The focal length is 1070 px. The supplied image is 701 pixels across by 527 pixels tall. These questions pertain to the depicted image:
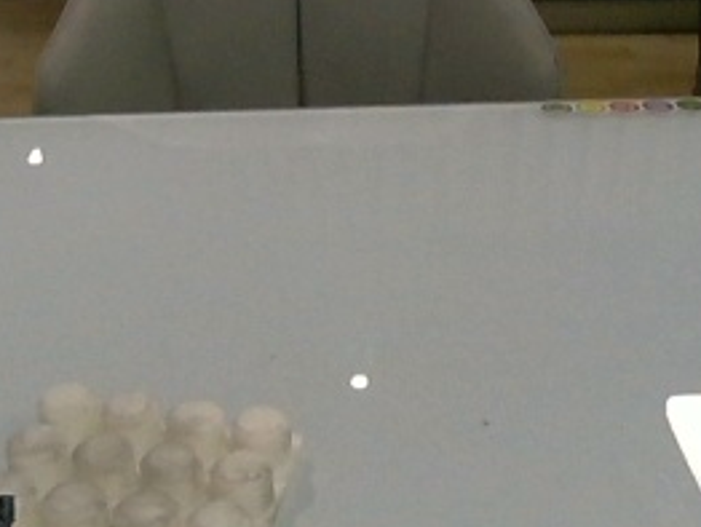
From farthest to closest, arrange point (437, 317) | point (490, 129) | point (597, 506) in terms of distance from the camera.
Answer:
point (490, 129), point (437, 317), point (597, 506)

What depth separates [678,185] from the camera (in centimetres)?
77.4

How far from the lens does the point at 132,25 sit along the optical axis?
0.98 metres

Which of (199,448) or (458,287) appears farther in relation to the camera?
(458,287)

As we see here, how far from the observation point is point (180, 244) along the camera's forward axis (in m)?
0.70

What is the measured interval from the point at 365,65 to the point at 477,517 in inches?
24.40

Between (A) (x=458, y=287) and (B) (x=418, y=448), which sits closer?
(B) (x=418, y=448)

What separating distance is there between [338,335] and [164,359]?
0.10 meters

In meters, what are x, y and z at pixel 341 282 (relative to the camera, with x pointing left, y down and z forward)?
(0.006, 0.012, 0.661)

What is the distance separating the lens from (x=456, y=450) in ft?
1.70

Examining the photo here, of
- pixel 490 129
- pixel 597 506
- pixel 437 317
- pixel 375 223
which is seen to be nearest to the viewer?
pixel 597 506

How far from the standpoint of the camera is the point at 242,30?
1015 millimetres

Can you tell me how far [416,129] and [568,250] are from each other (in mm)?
214

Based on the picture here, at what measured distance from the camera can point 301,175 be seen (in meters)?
0.79

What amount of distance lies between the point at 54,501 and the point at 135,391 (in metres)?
0.09

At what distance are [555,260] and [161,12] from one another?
504mm

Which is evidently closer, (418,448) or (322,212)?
(418,448)

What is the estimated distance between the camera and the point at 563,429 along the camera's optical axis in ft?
1.75

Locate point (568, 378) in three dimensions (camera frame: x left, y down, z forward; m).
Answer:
(-0.115, 0.061, 0.570)

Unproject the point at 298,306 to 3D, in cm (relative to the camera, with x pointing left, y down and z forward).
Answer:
(3.1, 2.6, 63.5)

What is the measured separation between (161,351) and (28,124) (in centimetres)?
37.2

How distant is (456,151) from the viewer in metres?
0.83

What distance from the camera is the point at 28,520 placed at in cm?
46.3
